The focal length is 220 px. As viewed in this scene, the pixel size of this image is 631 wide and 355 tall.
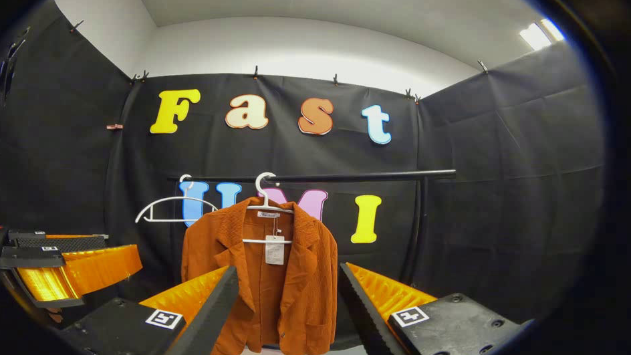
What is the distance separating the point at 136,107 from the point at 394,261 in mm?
1901

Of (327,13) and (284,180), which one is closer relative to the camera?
(284,180)

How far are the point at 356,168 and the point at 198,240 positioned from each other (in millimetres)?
932

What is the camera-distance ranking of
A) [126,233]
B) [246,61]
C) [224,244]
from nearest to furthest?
[224,244]
[126,233]
[246,61]

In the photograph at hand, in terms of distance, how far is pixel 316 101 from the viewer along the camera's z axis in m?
1.186

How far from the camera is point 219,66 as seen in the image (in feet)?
4.335

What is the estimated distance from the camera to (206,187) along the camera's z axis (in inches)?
38.43

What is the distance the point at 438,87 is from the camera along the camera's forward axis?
1825 millimetres

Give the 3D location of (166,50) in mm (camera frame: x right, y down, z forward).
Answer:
(-1265, -1277, 1219)

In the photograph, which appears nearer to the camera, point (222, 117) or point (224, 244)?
point (224, 244)

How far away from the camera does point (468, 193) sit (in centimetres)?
96.5

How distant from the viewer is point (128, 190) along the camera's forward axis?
835mm

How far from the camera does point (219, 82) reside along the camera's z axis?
1.053 m

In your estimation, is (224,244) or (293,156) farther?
(293,156)

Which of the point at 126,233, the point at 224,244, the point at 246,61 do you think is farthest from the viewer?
the point at 246,61

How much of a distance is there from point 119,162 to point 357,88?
1563 millimetres

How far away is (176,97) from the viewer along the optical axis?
3.145ft

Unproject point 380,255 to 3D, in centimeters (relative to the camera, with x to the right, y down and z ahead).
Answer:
(39.5, 51.4, 115.0)

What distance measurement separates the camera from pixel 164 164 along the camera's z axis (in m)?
0.918

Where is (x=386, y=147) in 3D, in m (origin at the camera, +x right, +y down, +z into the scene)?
(0.442, -0.203, 1.257)

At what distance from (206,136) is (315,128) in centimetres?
59.8

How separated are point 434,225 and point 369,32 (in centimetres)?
217.5

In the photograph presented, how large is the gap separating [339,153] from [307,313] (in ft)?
2.977
